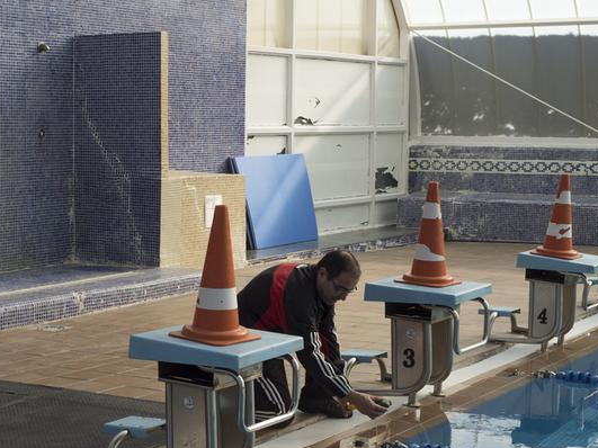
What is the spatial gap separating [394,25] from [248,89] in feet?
14.3

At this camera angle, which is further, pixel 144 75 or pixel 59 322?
pixel 144 75

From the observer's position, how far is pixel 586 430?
6.78m

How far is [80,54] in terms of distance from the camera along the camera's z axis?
39.1 feet

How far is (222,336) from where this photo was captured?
5.05 meters

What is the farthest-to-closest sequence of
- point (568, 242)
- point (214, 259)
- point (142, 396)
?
point (568, 242)
point (142, 396)
point (214, 259)

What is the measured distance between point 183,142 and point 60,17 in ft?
7.41

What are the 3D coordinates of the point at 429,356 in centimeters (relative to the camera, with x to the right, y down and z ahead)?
(70, 71, 689)

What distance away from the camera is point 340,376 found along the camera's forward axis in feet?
20.9

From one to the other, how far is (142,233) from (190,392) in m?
6.83

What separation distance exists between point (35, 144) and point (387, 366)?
480 centimetres

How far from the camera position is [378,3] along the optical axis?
18284mm

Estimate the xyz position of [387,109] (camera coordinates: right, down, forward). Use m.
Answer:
(1.28, -1.65, 18.56)

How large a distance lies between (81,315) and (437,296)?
13.4 feet

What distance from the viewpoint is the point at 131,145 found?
38.7ft

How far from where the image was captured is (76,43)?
1195 centimetres

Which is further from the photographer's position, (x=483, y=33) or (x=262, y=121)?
(x=483, y=33)

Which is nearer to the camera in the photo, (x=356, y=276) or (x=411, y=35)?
(x=356, y=276)

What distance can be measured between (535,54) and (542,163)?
169 cm

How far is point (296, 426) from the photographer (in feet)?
21.2

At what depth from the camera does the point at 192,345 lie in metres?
4.97

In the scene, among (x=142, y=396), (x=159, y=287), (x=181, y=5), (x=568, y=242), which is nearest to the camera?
(x=142, y=396)

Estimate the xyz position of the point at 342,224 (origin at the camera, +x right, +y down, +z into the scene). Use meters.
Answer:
(0.59, 0.01, 17.27)
